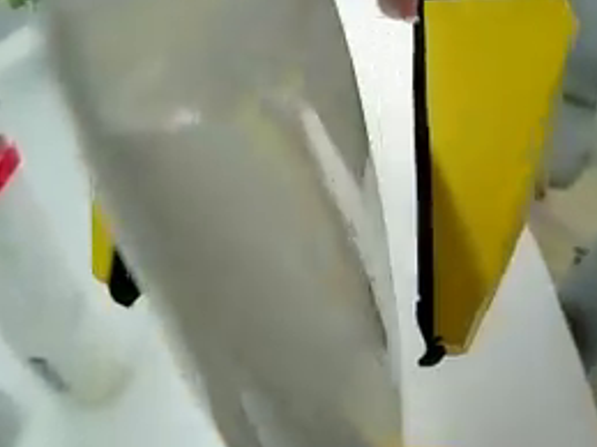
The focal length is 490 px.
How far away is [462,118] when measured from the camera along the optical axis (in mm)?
74

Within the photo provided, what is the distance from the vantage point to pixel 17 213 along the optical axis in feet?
0.515

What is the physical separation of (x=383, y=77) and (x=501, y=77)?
0.448 meters

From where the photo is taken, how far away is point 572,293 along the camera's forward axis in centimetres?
22.8

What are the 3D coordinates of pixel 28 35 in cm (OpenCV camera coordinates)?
(-73.4, -51.7, 111.1)

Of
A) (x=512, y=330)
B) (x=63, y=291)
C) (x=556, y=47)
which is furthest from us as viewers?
(x=512, y=330)

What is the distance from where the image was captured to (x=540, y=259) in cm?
25.9

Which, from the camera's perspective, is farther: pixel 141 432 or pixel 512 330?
pixel 512 330

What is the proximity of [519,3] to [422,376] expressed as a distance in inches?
6.92

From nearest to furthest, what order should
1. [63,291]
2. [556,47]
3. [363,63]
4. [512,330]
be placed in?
[556,47] → [63,291] → [512,330] → [363,63]

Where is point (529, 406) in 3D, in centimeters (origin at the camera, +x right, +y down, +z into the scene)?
(10.1, 8.0, 18.8)

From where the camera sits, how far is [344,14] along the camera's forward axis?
74.1 cm

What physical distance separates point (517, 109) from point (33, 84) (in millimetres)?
802

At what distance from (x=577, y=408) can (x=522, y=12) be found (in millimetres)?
183

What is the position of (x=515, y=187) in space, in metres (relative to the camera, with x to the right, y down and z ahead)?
(0.035, -0.006, 0.073)

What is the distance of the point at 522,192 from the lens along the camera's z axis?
0.242 ft

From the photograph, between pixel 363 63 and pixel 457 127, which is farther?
pixel 363 63

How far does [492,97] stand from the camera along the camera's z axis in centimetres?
7.3

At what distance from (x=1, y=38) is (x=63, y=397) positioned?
2650mm

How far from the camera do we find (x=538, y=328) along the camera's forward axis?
0.725 ft

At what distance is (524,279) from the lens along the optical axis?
0.248m

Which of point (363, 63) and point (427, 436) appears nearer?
point (427, 436)

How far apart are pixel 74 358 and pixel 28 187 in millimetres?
77
